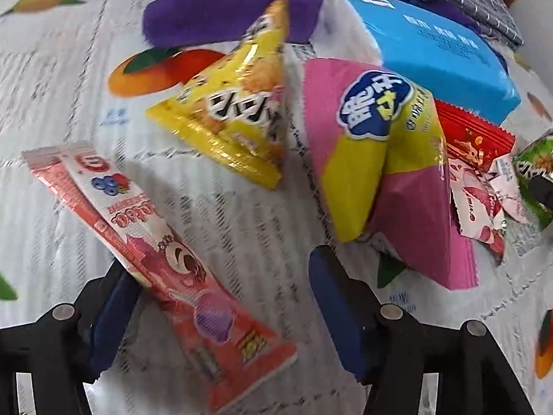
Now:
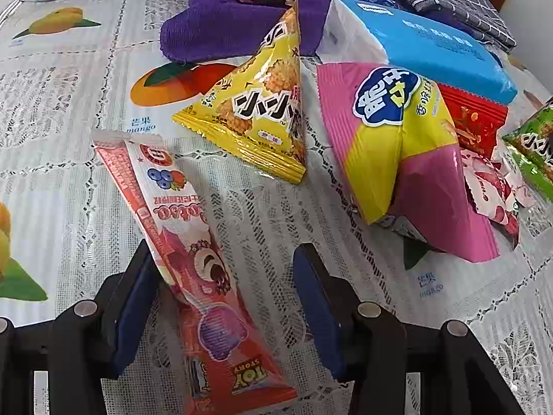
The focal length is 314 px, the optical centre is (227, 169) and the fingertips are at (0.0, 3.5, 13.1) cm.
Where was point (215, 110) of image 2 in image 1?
[189, 108]
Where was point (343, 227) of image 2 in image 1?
[316, 238]
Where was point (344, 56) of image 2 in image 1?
[337, 50]
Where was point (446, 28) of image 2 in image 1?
[451, 24]
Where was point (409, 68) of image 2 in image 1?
[403, 74]
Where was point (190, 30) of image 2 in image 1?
[174, 14]
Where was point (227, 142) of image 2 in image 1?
[201, 141]
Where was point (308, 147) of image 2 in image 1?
[288, 149]
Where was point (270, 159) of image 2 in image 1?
[245, 163]
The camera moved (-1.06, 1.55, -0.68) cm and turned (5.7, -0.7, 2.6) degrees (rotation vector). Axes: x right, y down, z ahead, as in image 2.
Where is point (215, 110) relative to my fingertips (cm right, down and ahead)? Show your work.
In image 1: (189, 108)
Lens distortion: small
Without the rotation = (189, 108) rotated by (-5.7, 0.7, -2.6) degrees = (191, 142)
Disparity in y = 142 − 110 = 32 px
Pixels from centre = 142 − 169 = -27 px
Depth = (focal length × move down − pixels from centre × move ahead) ÷ disparity = (314 × 1.55 − (-27) × (-0.68)) ÷ 32 = (486.7 − 18.36) ÷ 32 = 468.34 ÷ 32 = 14.6 cm
Right of the camera = (x − centre x) × depth ÷ focal length = (215 − 227) × 14.6 ÷ 314 = -0.6 cm
Down from the camera = (y − centre y) × depth ÷ focal length = (110 − 169) × 14.6 ÷ 314 = -2.7 cm
From the fingertips = (right, down, depth) − fingertips = (-0.6, -2.7, 14.6) − (0.0, 3.5, 13.1) = (-0.6, -6.2, 1.5) cm
If I closed now, would that point be between the fingertips? no
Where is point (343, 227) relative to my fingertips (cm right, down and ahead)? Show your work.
In image 1: (316, 238)
Lens distortion: small
Without the rotation = (316, 238) rotated by (-5.7, 0.7, -2.6) degrees = (326, 268)
Disparity in y = 268 − 227 = 41 px
Pixels from centre = 268 − 169 = 99 px
Depth = (focal length × move down − pixels from centre × move ahead) ÷ disparity = (314 × 1.55 − 99 × (-0.68)) ÷ 41 = (486.7 − (-67.32)) ÷ 41 = 554.02 ÷ 41 = 13.5 cm
Right of the camera ≈ 5.3 cm
Down from the camera ≈ 2.6 cm
From the fingertips = (right, down, depth) − fingertips = (5.3, 2.6, 13.5) − (0.0, 3.5, 13.1) = (5.3, -0.9, 0.4) cm
If I closed now, would that point be between the fingertips? no
